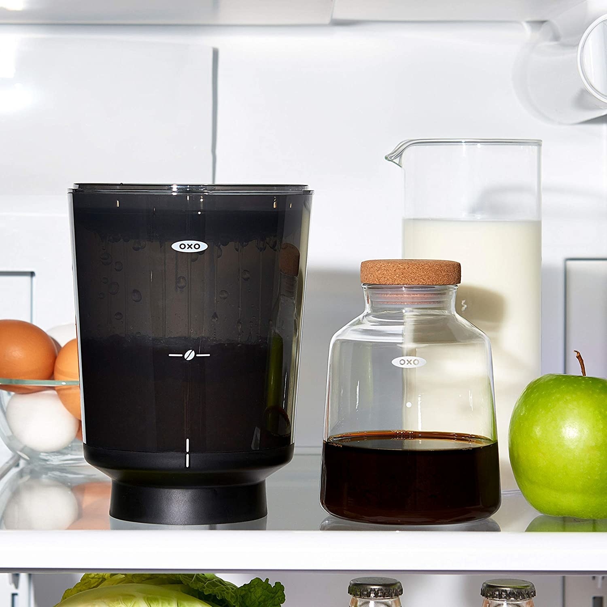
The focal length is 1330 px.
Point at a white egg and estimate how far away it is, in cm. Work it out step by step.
Location: (41, 421)
Opposite edges: (8, 404), (75, 438)
Size in pixels = √((75 - 8)² + (438 - 404)²) = 75 px
Actual size ≈ 5.0 cm
Distance = focal length · actual size / size in pixels = 1330 · 5.0 / 75 = 88.7 cm
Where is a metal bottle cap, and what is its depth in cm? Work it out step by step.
Location: (375, 587)
Opposite edges: (348, 587), (402, 588)
Size in pixels = √((402 - 348)² + (588 - 587)²) = 54 px
Actual size ≈ 3.2 cm
Distance = focal length · actual size / size in pixels = 1330 · 3.2 / 54 = 78.8 cm
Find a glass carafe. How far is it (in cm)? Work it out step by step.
Location: (485, 246)
Opposite edges: (456, 141), (514, 486)
Size in pixels = √((514 - 456)² + (486 - 141)²) = 350 px
Actual size ≈ 22.6 cm
Distance = focal length · actual size / size in pixels = 1330 · 22.6 / 350 = 85.9 cm
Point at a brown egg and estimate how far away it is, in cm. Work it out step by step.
Location: (70, 374)
Opposite edges: (66, 343), (75, 417)
Size in pixels = √((75 - 66)² + (417 - 343)²) = 75 px
Actual size ≈ 4.9 cm
Distance = focal length · actual size / size in pixels = 1330 · 4.9 / 75 = 86.9 cm
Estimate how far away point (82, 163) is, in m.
1.020
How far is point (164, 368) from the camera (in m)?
0.740
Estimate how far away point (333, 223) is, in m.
1.037
